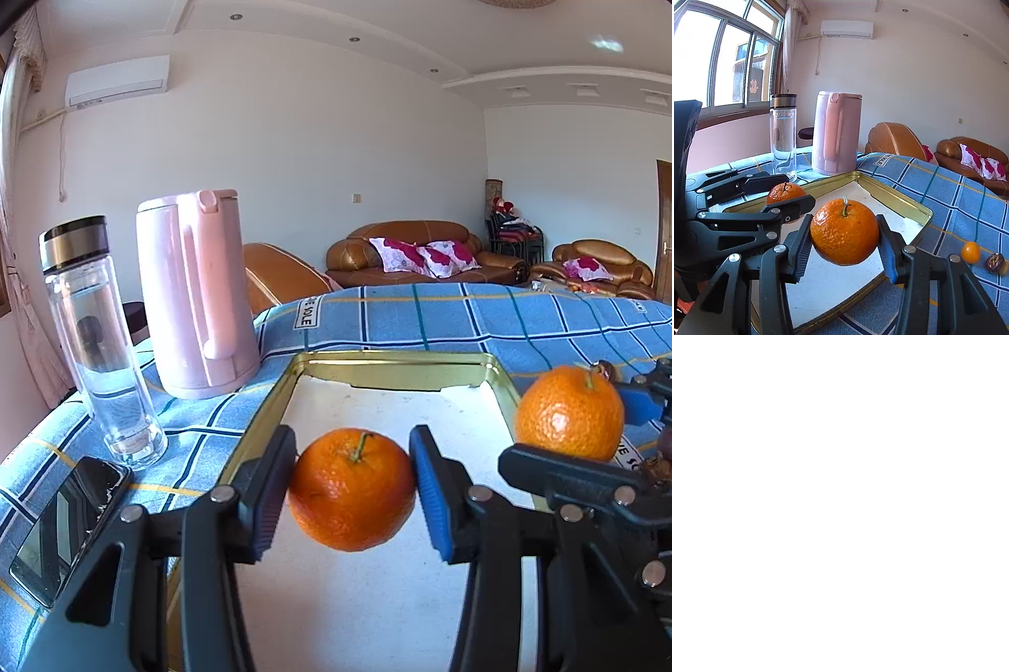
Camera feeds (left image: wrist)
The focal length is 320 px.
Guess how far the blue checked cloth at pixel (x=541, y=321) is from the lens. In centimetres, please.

40.0cm.

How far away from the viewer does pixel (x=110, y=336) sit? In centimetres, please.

20.8cm.

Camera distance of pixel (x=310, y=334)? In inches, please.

16.6in.

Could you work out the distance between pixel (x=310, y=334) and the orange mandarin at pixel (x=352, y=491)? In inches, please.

13.3in.

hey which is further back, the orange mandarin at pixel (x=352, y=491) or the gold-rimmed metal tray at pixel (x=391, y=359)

The gold-rimmed metal tray.

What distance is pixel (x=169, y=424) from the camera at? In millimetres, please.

293mm.

